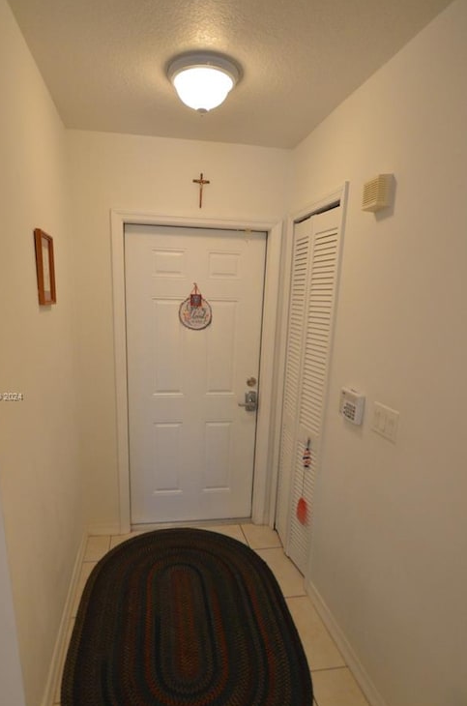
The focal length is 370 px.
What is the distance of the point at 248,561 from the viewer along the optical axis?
213 cm

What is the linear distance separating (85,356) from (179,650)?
1.59 metres

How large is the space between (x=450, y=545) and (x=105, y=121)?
2.29m

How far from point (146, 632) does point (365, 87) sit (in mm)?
2504

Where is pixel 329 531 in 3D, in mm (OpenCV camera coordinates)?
(462, 880, 1761)

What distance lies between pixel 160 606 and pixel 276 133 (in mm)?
2514

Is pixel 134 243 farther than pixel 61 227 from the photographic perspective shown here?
Yes

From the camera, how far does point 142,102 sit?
1.77 meters

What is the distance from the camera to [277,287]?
7.73 feet

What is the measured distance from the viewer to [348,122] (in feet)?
5.74

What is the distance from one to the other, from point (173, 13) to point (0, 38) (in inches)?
20.2

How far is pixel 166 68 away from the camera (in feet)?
5.00

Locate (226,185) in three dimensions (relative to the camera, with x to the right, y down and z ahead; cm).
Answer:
(-5, -93, 225)

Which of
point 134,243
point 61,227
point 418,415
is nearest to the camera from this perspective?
point 418,415

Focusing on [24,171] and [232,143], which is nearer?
[24,171]

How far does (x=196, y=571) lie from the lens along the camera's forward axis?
200 cm

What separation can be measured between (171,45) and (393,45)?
2.46 ft

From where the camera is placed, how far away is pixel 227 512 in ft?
8.31

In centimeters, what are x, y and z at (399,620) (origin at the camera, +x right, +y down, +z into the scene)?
(59, 95, 126)

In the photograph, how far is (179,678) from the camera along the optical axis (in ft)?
4.49

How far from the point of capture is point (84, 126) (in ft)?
6.56

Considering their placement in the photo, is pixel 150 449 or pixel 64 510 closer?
pixel 64 510

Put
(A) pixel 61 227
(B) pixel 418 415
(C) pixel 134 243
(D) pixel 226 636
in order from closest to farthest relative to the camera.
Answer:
(B) pixel 418 415, (D) pixel 226 636, (A) pixel 61 227, (C) pixel 134 243
